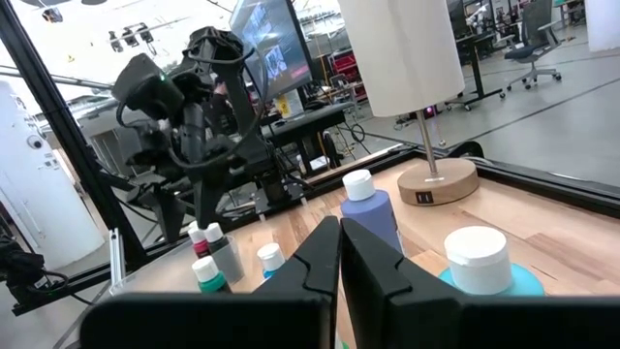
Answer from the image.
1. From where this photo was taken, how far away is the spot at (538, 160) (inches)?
The depth is 88.2 in.
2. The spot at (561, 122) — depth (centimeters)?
272.5 cm from the camera.
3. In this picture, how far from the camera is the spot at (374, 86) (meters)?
Close to 0.526 m.
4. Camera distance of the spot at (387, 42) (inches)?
I'd say 18.7 in.
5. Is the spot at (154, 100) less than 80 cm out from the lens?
yes
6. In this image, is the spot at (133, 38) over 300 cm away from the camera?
yes
